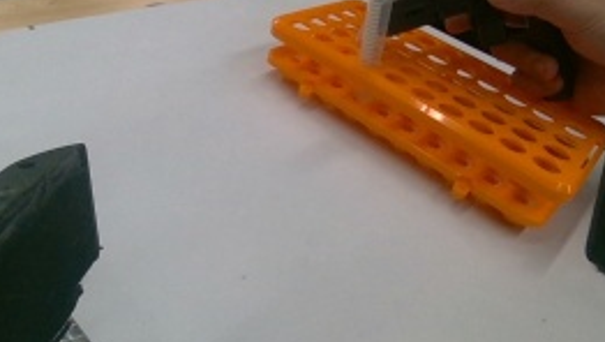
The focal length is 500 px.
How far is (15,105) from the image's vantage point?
0.31 m

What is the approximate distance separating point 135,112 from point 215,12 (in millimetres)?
193

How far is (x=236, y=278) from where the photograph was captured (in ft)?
0.82

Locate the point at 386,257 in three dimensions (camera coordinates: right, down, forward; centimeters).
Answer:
(4.7, 4.9, 28.8)

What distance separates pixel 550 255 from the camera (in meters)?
0.32

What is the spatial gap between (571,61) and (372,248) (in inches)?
8.02

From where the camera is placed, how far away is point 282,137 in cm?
35.3

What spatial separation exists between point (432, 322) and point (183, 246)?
0.13 m

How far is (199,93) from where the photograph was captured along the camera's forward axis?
37.2cm

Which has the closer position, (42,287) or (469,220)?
(42,287)

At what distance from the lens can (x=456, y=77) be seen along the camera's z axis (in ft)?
1.25

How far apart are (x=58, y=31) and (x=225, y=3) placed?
174 millimetres

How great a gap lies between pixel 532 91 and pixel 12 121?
35.9 centimetres

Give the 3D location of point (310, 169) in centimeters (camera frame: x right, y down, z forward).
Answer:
(0.5, -0.1, 33.3)

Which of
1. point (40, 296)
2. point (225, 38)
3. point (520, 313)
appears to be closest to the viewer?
point (40, 296)

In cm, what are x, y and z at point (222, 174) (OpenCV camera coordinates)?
(-4.9, 0.2, 30.9)

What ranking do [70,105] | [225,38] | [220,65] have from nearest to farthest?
[70,105], [220,65], [225,38]

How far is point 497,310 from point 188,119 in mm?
227

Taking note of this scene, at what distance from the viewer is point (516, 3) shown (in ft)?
1.02

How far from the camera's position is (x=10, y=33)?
37.7 centimetres

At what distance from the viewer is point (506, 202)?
0.32m

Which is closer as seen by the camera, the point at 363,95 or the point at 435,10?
the point at 435,10
